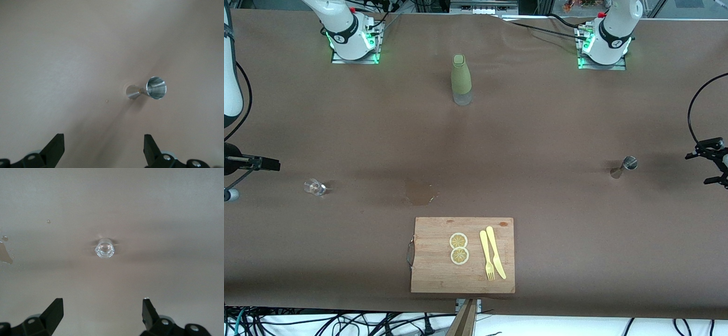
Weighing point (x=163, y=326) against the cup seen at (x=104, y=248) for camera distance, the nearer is point (x=163, y=326).
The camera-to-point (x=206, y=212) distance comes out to 16.0 inches.
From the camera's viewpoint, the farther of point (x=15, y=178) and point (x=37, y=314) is point (x=37, y=314).
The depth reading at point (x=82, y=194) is 14.9 inches.
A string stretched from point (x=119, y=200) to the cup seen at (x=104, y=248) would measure 5.8 inches.
